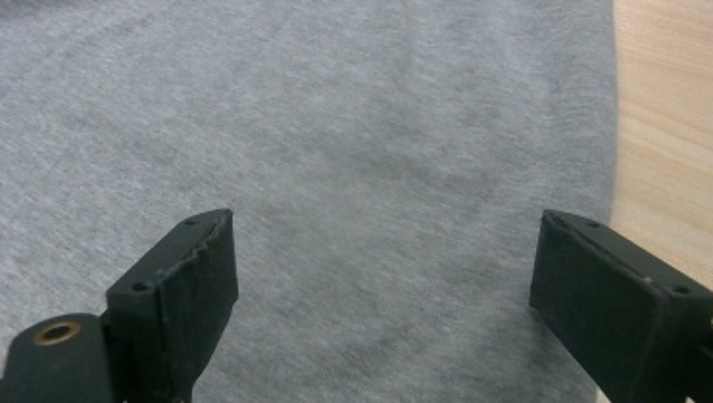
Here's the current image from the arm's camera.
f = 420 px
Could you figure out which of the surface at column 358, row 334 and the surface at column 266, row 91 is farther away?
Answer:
surface at column 266, row 91
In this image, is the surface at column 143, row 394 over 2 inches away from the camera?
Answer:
yes
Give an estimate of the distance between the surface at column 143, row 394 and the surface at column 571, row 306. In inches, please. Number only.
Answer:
3.2
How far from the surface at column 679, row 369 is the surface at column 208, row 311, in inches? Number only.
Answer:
3.1
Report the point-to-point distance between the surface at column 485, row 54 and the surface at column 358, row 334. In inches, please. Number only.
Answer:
4.6
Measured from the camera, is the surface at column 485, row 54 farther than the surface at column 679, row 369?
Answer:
yes
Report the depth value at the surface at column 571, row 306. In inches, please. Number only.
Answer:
3.3
